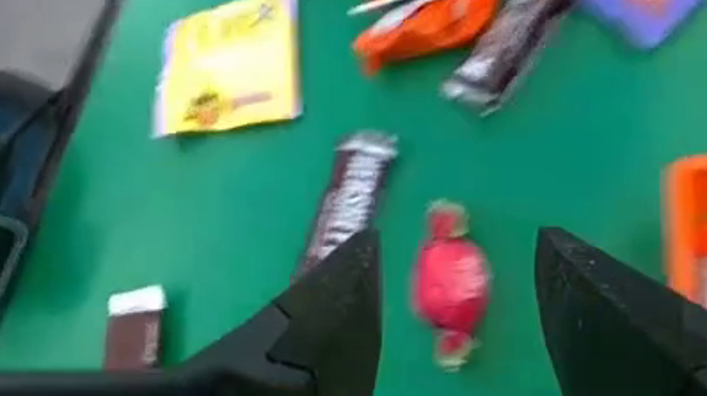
Operator: Is the pink sweet narrow enough to fit in the gripper, which opens to 0.06 m?
Robot: yep
Operator: Hey, the place where the dark bar near (350, 196) is: how would the pink sweet near (450, 286) have to move to get there, in the camera's left/right, up/down and forward/back?
Robot: left by 0.043 m, up by 0.034 m, forward by 0.037 m
